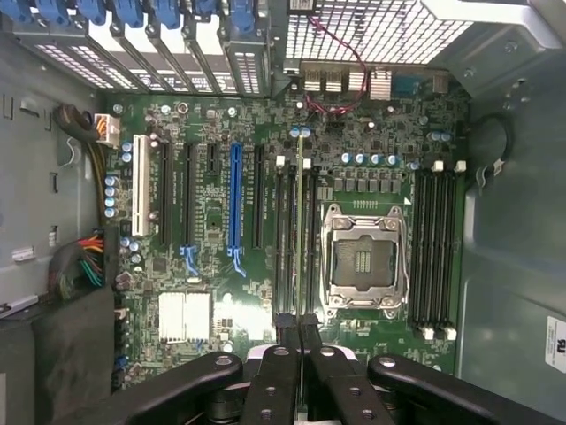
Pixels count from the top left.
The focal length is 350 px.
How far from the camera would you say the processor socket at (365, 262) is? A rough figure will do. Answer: 31 cm
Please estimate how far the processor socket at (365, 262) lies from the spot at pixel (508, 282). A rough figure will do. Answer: 11 cm
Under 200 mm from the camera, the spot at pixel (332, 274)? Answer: no
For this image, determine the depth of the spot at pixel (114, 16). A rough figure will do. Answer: 19 cm
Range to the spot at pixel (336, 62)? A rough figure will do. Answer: 27 cm
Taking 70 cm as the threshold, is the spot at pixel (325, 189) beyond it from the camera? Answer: no
